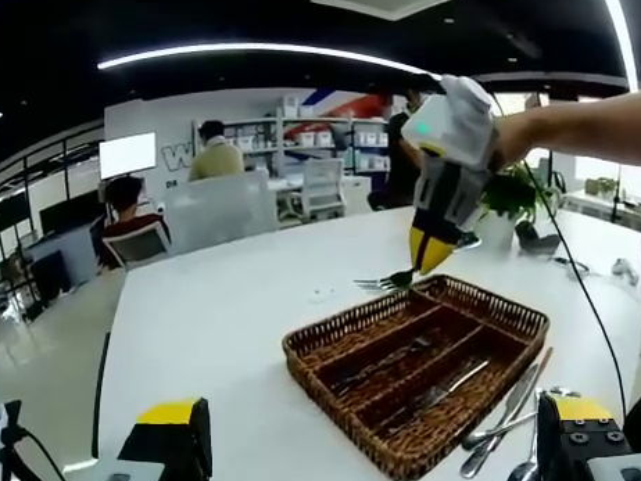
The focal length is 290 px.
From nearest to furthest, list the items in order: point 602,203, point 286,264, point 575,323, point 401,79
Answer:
point 575,323, point 286,264, point 602,203, point 401,79

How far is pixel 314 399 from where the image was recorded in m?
0.327

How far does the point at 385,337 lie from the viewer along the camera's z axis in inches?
15.36

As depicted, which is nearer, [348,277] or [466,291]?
[466,291]

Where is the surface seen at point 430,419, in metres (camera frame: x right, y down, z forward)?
(0.123, 0.206, 0.275)

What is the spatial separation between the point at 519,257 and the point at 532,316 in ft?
1.456

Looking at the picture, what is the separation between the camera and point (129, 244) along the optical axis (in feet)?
5.135

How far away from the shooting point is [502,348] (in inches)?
13.51

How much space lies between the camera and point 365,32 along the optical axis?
3.330 meters

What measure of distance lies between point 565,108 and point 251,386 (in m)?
0.530

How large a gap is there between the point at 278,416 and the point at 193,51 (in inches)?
183.56

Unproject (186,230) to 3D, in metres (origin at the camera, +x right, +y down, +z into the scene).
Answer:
(-0.534, -0.051, 1.082)

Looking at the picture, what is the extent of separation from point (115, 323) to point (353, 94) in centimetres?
567.7

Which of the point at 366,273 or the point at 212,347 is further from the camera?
the point at 366,273

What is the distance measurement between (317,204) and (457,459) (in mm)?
2821

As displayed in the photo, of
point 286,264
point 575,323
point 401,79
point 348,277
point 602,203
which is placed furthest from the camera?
point 401,79

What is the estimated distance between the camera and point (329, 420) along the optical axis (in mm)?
299

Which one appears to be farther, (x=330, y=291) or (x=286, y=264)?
(x=286, y=264)

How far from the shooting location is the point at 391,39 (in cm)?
348.6

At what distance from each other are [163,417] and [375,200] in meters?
1.929

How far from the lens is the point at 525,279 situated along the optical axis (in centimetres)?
59.3

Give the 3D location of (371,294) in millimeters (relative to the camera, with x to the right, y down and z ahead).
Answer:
(105, 113, 599)

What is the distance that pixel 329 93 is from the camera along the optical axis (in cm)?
509.0
